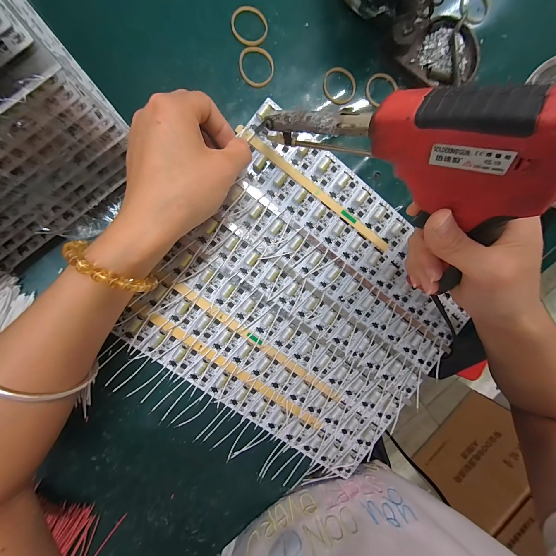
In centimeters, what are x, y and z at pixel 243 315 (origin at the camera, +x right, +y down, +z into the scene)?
(-3.2, 3.5, 21.8)

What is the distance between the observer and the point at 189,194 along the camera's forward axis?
0.14 meters

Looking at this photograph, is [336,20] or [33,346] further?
[336,20]

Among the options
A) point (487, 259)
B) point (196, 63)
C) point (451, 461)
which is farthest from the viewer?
point (451, 461)

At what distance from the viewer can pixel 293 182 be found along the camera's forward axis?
21.3 cm

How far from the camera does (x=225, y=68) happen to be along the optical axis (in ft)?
0.65

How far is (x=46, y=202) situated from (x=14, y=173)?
30 mm

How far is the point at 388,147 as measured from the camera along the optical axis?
130 mm

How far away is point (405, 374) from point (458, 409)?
107.3 cm

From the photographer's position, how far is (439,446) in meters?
0.97

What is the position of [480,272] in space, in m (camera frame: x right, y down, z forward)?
(0.118, -0.003, 0.137)

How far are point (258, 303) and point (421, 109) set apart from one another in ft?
0.56

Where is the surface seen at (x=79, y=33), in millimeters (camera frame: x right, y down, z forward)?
(-153, -188, 182)

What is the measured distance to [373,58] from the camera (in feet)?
0.71

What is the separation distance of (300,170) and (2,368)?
24.2 centimetres

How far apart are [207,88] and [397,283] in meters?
0.24

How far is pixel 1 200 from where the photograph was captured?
0.498 feet

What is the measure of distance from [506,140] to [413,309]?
17.1cm

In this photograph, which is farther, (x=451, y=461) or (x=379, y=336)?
(x=451, y=461)

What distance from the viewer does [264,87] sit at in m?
0.21

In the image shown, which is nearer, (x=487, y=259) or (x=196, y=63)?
(x=487, y=259)

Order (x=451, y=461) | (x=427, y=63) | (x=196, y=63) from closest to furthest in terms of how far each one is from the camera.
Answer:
1. (x=196, y=63)
2. (x=427, y=63)
3. (x=451, y=461)

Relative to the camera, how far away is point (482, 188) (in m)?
0.12
